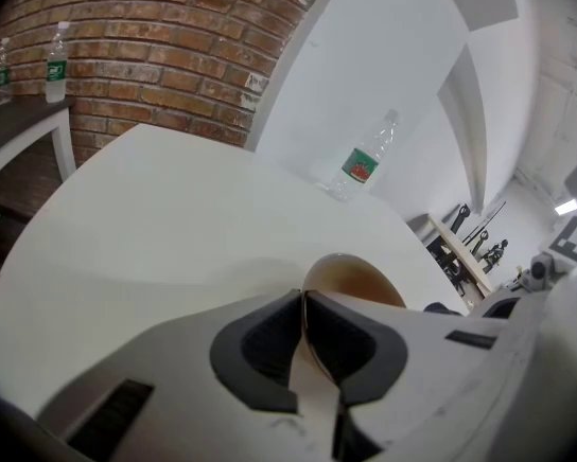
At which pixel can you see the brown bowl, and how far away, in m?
(356,283), 0.151 m

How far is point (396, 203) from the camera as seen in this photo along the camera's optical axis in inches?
36.57

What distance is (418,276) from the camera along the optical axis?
0.932ft

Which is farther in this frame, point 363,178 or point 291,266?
point 363,178

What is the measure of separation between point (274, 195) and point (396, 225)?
386 mm

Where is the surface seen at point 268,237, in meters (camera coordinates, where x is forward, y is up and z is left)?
(0.183, -0.008, 0.022)

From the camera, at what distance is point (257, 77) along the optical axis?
0.316 metres

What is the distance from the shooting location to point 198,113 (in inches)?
13.61

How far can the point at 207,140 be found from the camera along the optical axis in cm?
26.5

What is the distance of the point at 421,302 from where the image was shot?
0.228 meters

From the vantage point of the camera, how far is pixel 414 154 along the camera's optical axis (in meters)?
0.641

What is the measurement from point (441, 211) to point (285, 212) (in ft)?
6.706

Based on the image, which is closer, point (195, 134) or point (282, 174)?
point (282, 174)

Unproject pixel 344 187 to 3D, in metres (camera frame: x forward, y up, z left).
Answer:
(0.323, 0.094, -0.120)

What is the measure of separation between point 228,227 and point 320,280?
0.350ft

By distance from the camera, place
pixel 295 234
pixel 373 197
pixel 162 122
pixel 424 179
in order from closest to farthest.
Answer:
pixel 295 234
pixel 162 122
pixel 373 197
pixel 424 179

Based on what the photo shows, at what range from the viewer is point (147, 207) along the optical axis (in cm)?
12.9

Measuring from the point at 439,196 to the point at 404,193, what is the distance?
0.657m
